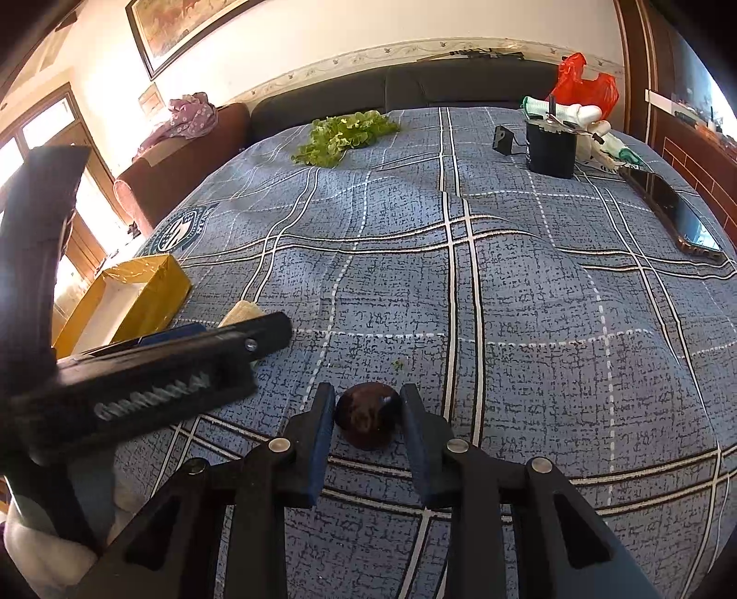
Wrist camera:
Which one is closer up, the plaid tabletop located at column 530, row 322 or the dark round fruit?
dark round fruit
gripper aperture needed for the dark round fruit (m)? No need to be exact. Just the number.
0.03
